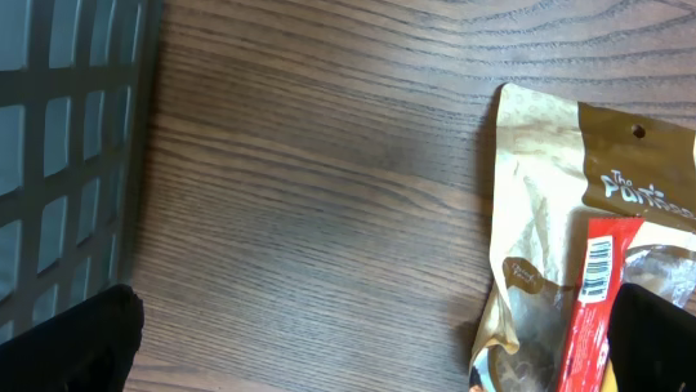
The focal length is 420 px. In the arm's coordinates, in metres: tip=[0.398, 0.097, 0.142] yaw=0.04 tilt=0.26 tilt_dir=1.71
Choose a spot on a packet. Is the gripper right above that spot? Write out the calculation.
Packet: pixel (594, 161)
Going straight down, the gripper lands at: (372, 168)
Error right in the picture: about 0.113 m
Error up in the picture: about 0.012 m
Picture right, in the arm's axes = (cos(yaw), sin(yaw)) = (cos(0.04), sin(0.04)) = (0.999, 0.040)
Picture up, in the arm's axes = (-sin(yaw), cos(yaw)) = (-0.040, 0.999)
Move = error right * picture right + error up * picture up = 0.113 * (0.999, 0.040) + 0.012 * (-0.040, 0.999) = (0.112, 0.017) m
Goal = tip + move = (0.398, 0.097) + (0.112, 0.017) = (0.510, 0.114) m
Distance to move = sqrt(0.112^2 + 0.017^2) = 0.113 m
Lined up (within 0.02 m)? 0.113 >= 0.02, so no
